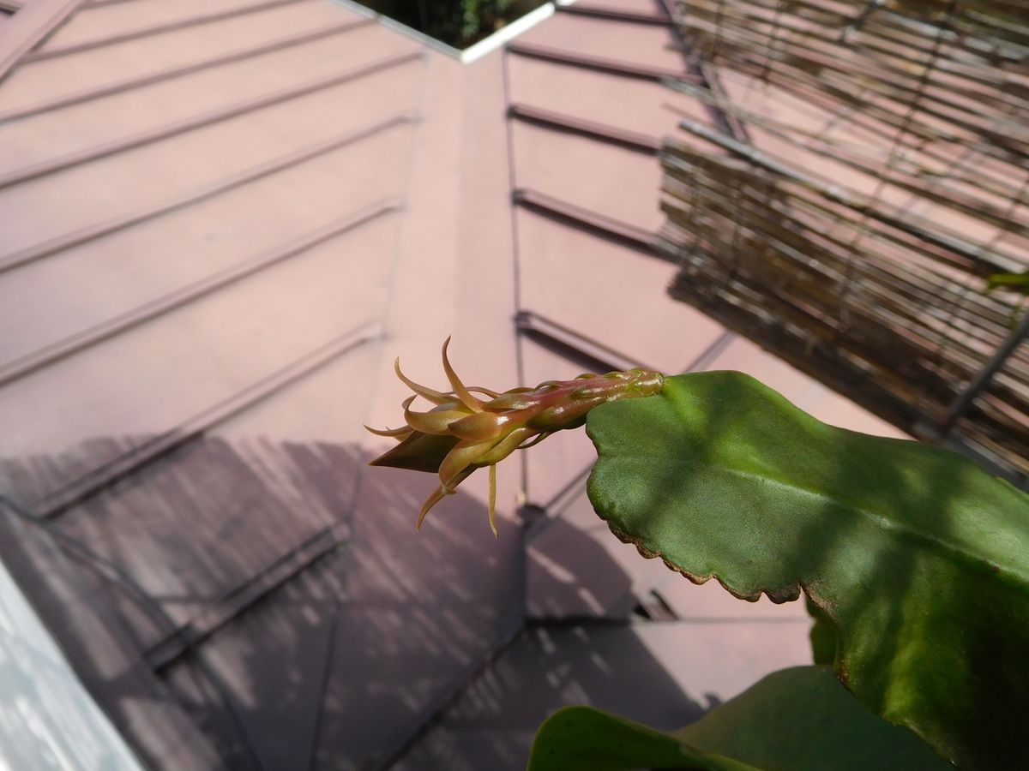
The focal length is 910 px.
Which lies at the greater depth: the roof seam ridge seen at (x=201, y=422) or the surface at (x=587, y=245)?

Farther: the surface at (x=587, y=245)

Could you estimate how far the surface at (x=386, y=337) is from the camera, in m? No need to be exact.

Around 2.91 m.

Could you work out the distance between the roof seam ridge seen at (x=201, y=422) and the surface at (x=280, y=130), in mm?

About 1391 mm.

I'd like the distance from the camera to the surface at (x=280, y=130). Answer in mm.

The camera is 3475 mm from the surface at (x=280, y=130).

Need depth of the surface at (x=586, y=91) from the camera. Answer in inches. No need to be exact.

145 in from the camera.

